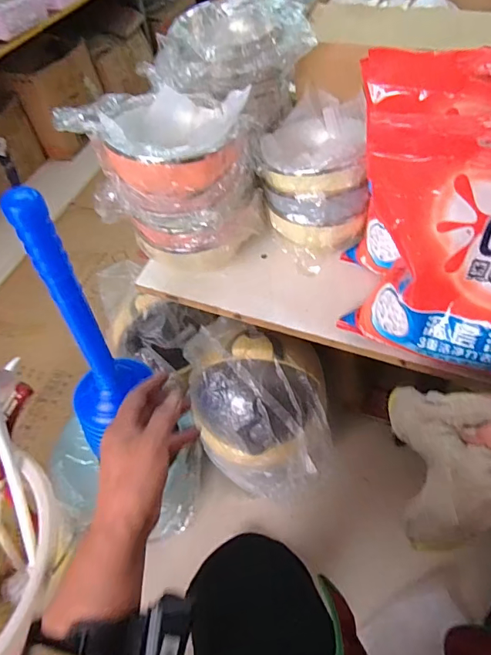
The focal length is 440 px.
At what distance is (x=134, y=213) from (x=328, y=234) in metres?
0.259

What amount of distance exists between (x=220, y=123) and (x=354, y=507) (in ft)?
2.430

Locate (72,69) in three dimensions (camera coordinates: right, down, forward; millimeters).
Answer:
(-597, -890, 1474)

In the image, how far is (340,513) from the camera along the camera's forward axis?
2.857ft

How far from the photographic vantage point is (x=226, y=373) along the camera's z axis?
0.661 metres

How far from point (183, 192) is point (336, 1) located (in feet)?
1.432

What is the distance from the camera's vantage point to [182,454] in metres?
0.753

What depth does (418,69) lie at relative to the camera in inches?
16.80

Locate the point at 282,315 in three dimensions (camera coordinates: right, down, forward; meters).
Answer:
(0.053, -0.019, 0.614)

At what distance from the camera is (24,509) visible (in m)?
0.695

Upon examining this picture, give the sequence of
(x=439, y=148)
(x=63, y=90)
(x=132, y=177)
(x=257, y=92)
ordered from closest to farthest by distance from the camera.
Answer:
(x=439, y=148)
(x=132, y=177)
(x=257, y=92)
(x=63, y=90)

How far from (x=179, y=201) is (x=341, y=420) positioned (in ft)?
2.024

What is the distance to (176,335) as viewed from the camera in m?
0.828

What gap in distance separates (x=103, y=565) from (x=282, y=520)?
0.606 m

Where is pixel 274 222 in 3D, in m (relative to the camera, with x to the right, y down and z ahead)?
(0.042, -0.152, 0.622)

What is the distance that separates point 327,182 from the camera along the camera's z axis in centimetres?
53.6

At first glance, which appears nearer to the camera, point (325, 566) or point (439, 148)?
point (439, 148)

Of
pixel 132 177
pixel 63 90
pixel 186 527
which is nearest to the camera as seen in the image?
pixel 132 177

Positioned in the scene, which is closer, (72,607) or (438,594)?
(72,607)

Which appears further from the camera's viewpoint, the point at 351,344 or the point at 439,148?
the point at 351,344

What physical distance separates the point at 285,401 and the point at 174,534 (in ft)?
1.362

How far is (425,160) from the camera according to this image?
0.427 m

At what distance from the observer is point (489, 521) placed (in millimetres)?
367
